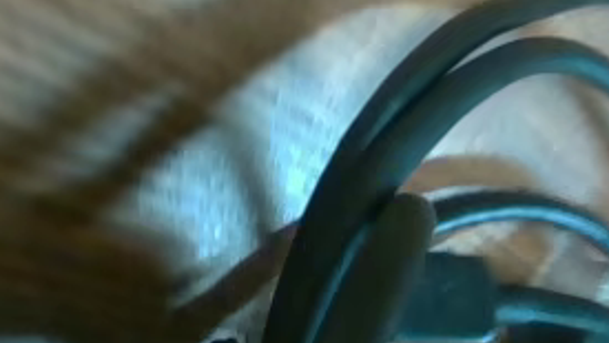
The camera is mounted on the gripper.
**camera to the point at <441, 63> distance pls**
That's 0.11 m.

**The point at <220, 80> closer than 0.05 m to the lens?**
No

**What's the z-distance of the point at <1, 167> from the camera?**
0.08 m, roughly.

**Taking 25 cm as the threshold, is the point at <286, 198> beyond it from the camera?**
No

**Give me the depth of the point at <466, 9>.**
It's 0.11 m away.

